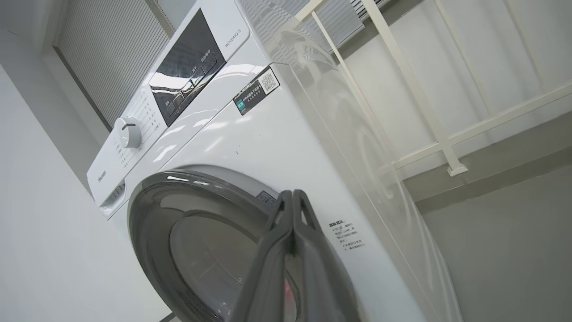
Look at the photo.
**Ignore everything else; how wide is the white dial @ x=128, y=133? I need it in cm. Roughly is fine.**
5 centimetres

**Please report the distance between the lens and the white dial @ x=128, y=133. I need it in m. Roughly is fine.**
I'd estimate 0.39 metres.

